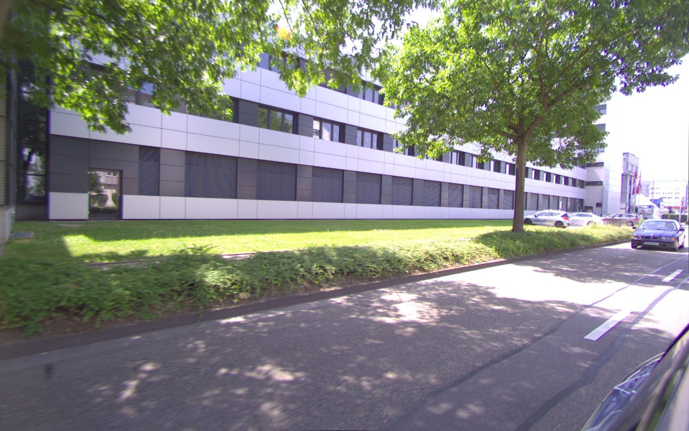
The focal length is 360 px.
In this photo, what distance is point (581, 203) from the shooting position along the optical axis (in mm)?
60509

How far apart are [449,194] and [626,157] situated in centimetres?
6191

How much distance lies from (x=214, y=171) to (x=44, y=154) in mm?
7023

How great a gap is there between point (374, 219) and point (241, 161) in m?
9.67

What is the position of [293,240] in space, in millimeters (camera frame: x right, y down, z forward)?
(-1631, 955, 12387)

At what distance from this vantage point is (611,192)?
6164 cm

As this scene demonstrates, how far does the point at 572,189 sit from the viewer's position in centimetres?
5640

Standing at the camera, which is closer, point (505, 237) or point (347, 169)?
point (505, 237)

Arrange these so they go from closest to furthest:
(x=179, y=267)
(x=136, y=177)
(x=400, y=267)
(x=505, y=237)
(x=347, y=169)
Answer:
(x=179, y=267), (x=400, y=267), (x=505, y=237), (x=136, y=177), (x=347, y=169)

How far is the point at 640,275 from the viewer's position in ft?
29.0

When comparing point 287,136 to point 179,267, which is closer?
point 179,267

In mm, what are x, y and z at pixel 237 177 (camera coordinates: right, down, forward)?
(-5675, -1771, 19678)

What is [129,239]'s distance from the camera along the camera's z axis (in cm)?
1048

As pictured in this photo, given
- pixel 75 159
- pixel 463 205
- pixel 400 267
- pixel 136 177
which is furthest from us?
pixel 463 205

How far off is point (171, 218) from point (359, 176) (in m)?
13.2

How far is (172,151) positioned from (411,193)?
62.8 ft

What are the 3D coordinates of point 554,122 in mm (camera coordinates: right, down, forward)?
(8096, -3237, 13447)

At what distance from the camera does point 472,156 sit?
36807 mm

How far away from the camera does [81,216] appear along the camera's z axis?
15.0 m

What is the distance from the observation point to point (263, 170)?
2087 cm

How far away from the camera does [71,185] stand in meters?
14.9

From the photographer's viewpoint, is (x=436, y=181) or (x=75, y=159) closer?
(x=75, y=159)

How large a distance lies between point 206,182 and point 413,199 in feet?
57.3
